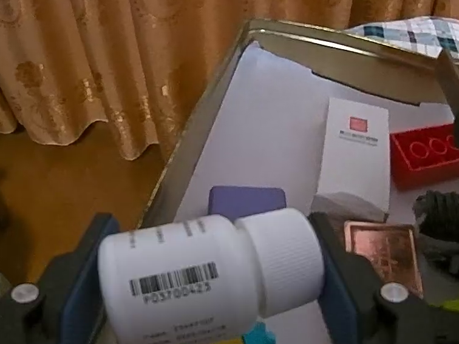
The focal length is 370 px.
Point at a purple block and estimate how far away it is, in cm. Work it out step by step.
Position in the image: (248, 200)
Edge pixels: (208, 201), (286, 205)
Apparent span = √((286 - 208)² + (205 - 201)²) = 78 px
Real span ≈ 3.9 cm
Depth = focal length × real span / apparent span = 370 × 3.9 / 78 = 18.5 cm
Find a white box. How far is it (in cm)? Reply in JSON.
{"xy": [356, 154], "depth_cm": 19.2}
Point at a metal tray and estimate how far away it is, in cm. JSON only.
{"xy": [201, 125], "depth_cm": 21.0}
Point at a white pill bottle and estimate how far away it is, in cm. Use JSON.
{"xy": [201, 283], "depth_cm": 8.0}
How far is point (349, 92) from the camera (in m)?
0.262
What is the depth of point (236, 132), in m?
0.228
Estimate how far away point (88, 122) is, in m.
1.030
